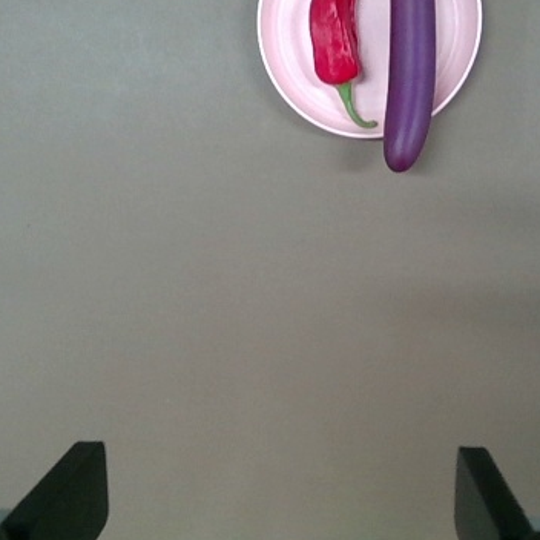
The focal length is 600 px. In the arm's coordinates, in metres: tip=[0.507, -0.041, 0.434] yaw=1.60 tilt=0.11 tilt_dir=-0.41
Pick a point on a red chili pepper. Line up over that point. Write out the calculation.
Red chili pepper: pixel (333, 3)
Going straight down, the gripper lands at: (329, 236)
Error right in the image ≈ 0.008 m
Error up in the image ≈ 0.210 m
Image right, in the arm's axes = (cos(yaw), sin(yaw)) = (cos(1.60), sin(1.60)) = (-0.029, 1.000)
Image up, in the arm's axes = (-sin(yaw), cos(yaw)) = (-1.000, -0.029)
Move = error right * image right + error up * image up = 0.008 * (-0.029, 1.000) + 0.210 * (-1.000, -0.029) = (-0.210, 0.002) m
Goal = tip + move = (0.507, -0.041) + (-0.210, 0.002) = (0.297, -0.039) m
Distance to move = sqrt((-0.210)^2 + 0.002^2) = 0.210 m
Lined up already (within 0.02 m)? 0.210 >= 0.02, so no
